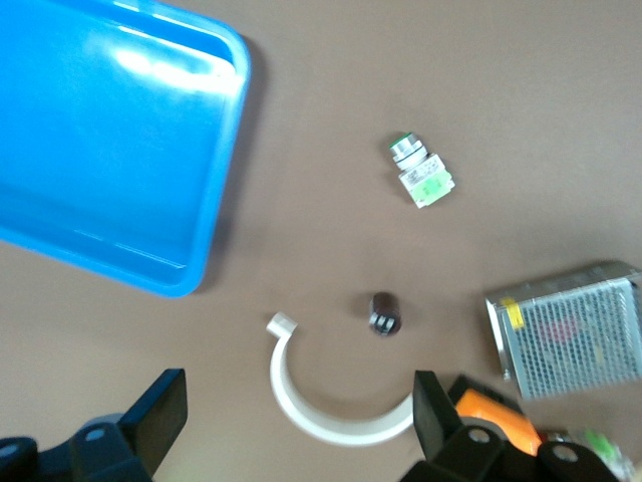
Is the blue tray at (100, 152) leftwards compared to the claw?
yes
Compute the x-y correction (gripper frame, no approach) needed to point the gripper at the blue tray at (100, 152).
8.6 in to the left, 5.4 in up.
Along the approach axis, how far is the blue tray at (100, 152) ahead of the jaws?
Approximately 9.5 in.
